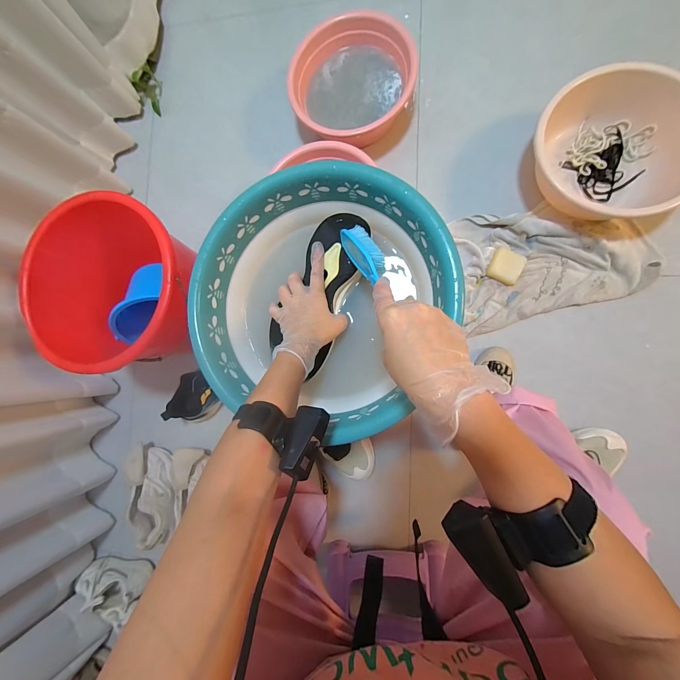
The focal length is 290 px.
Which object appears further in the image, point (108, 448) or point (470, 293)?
point (108, 448)

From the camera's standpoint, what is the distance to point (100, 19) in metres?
0.74

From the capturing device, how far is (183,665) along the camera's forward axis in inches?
6.26

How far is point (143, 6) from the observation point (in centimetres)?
80.9

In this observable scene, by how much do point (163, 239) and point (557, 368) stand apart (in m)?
0.88

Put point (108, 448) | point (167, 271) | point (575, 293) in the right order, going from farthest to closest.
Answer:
point (108, 448), point (575, 293), point (167, 271)

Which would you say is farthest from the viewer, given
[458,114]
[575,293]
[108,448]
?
[108,448]

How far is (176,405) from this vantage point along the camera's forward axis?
732 millimetres

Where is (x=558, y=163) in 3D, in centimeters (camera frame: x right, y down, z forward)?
(51.4, -41.5, 69.2)

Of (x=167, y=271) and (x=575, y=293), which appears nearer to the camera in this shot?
(x=167, y=271)

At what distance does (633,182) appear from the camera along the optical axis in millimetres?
664

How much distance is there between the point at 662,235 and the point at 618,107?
0.30 m

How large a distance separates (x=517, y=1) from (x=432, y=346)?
1.01 meters

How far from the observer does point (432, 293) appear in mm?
410

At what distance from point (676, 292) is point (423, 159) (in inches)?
25.52

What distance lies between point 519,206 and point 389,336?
672 mm

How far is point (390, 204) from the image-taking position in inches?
15.69

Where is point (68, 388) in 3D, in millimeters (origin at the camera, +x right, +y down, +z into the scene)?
(-668, 119, 720)

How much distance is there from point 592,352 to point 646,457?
343 millimetres

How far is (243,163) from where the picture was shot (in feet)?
2.74

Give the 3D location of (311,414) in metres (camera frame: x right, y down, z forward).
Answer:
(-0.031, 0.080, 0.312)

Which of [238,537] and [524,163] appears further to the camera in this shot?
[524,163]

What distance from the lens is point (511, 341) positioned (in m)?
0.69
